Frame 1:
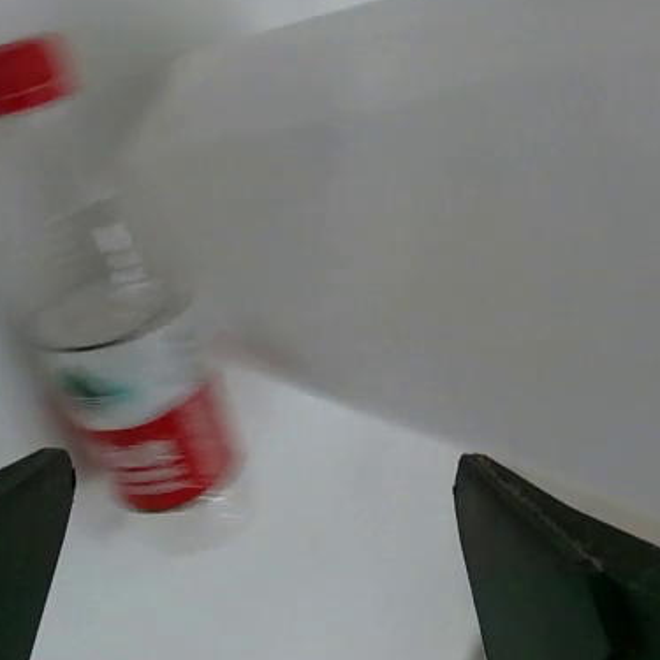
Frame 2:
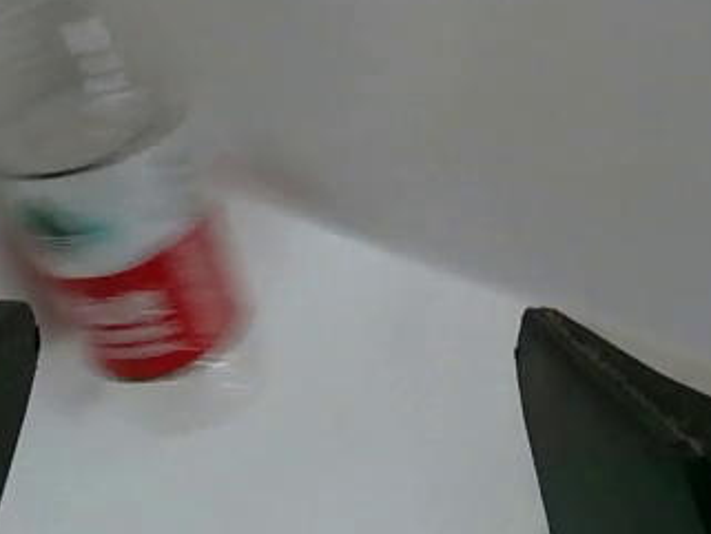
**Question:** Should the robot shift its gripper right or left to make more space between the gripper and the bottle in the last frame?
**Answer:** right

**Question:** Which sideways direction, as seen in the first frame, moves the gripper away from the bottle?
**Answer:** right

